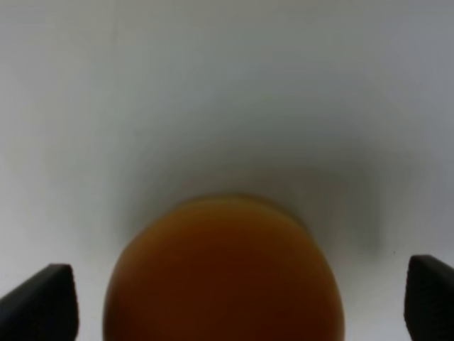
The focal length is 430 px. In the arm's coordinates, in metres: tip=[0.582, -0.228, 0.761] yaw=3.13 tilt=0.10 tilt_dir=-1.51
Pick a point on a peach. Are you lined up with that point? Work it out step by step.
Peach: at (223, 274)
Going straight down, the gripper lands at: (242, 283)
Offset right in the picture ≈ -0.005 m
Offset up in the picture ≈ 0.007 m
Picture right, in the arm's axes = (cos(yaw), sin(yaw)) = (cos(3.13), sin(3.13)) = (-1.000, 0.012)
Picture up, in the arm's axes = (-sin(yaw), cos(yaw)) = (-0.012, -1.000)
Move = offset right · picture right + offset up · picture up = -0.005 · (-1.000, 0.012) + 0.007 · (-0.012, -1.000) = (0.005, -0.007) m
Goal = tip + move = (0.582, -0.228) + (0.005, -0.007) = (0.587, -0.235) m
Distance to move = √(0.005² + (-0.007)²) = 0.009 m
Lined up (within 0.02 m)? 0.009 < 0.02, so yes
